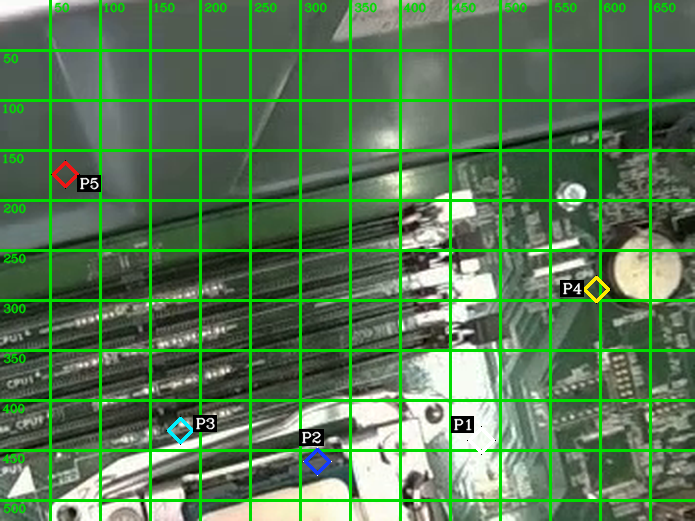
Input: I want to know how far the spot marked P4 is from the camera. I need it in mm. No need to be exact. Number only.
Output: 216
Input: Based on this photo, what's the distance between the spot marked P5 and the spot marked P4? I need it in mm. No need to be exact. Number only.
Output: 144
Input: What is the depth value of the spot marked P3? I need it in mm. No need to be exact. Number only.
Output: 184
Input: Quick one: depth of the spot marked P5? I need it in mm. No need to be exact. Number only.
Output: 133
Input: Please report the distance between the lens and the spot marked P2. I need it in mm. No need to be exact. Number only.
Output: 187
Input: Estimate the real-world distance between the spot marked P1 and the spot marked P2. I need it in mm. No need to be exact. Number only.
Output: 45
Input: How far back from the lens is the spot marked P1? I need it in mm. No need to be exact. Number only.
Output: 203
